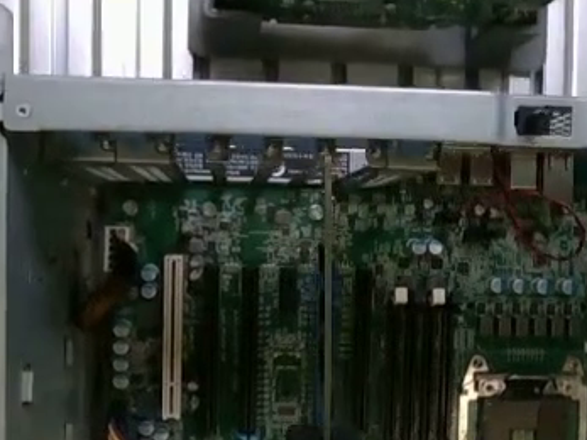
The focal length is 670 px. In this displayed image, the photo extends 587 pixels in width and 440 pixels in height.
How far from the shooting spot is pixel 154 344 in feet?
1.168

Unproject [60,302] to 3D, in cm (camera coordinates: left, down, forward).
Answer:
(10.1, 3.6, 28.3)

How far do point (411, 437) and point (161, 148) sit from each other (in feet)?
0.731

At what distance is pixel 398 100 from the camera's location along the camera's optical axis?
0.218m

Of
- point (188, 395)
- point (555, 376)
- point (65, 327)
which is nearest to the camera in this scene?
point (65, 327)

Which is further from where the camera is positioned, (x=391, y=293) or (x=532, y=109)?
(x=391, y=293)

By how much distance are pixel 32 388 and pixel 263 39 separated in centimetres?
22.5

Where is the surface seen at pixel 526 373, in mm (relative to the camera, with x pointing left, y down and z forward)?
(-133, 87, 378)

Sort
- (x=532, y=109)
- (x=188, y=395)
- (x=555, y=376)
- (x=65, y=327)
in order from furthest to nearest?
1. (x=555, y=376)
2. (x=188, y=395)
3. (x=65, y=327)
4. (x=532, y=109)

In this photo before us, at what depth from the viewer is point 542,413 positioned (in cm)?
37.9

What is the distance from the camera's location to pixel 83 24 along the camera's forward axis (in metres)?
0.372

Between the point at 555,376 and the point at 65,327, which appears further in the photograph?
the point at 555,376

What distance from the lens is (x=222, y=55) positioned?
0.378 metres

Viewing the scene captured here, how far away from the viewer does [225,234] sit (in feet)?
1.191

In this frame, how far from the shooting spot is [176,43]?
1.239ft

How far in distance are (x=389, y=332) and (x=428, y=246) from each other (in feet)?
0.171

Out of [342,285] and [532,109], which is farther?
[342,285]

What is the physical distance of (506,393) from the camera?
0.377 m

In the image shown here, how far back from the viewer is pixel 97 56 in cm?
37.3

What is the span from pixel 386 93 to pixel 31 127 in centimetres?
11.3

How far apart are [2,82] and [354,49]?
0.733 ft

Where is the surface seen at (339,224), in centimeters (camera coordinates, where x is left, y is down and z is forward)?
(-2.5, 0.3, 36.9)
